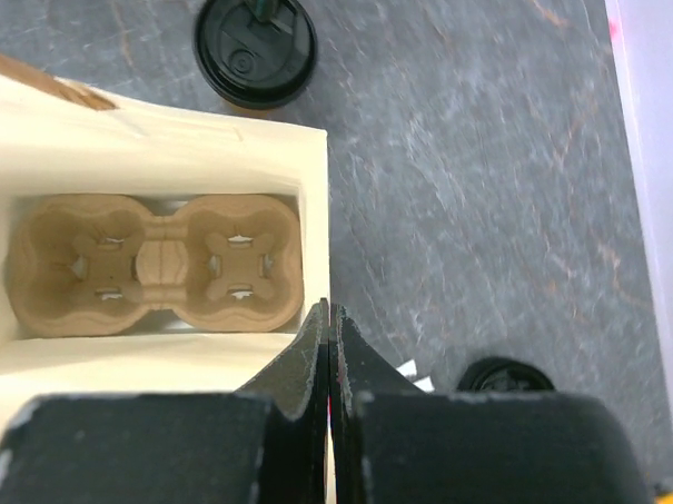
the spot at (405, 229) camera distance: 43cm
the spot at (127, 80) depth from viewpoint: 38cm
the spot at (368, 389) z distance from camera: 8cm
the spot at (523, 318) observed depth: 46cm
sensor-to-spot at (649, 277) distance: 51cm
